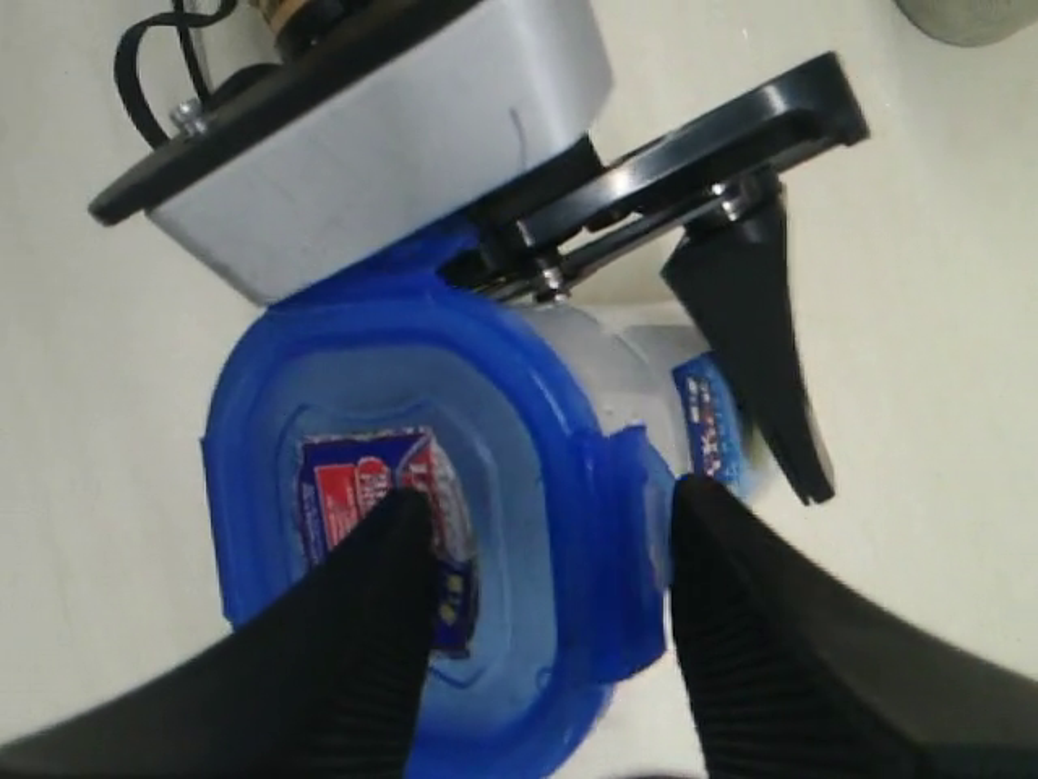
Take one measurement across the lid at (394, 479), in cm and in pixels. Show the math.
Physical size ≈ 7.6 cm
Endpoints: (253, 328), (603, 704)
Size in the image = √((603 - 253)² + (704 - 328)²) = 514 px
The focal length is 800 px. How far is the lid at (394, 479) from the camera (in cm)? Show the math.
Distance = focal length · physical size / size in the image = 800 · 7.6 / 514 = 11.8 cm
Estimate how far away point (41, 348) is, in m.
0.261
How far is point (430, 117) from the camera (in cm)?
9.5
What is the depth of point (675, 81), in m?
0.262
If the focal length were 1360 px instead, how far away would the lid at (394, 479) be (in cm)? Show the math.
Distance = focal length · physical size / size in the image = 1360 · 7.6 / 514 = 20.1 cm
